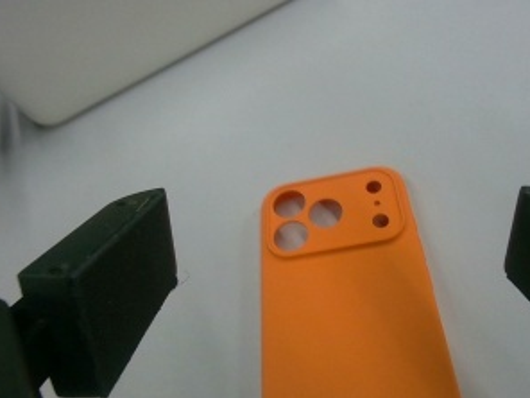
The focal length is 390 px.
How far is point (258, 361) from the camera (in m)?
0.171
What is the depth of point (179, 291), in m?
0.198
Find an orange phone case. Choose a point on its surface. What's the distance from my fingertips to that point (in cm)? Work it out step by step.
Where the fingertips would meet: pixel (343, 237), depth ≈ 11.2 cm
Orange phone case: pixel (359, 373), depth ≈ 15.1 cm
Forward = object depth - fingertip depth = 15.1 - 11.2 = 3.9 cm
Right of the fingertips ≈ 0.9 cm
Down from the fingertips ≈ 5.5 cm
Straight-line distance = sqrt(forward^2 + right^2 + down^2) = sqrt(3.9^2 + 0.9^2 + 5.5^2) = 6.8 cm
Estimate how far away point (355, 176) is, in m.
0.199
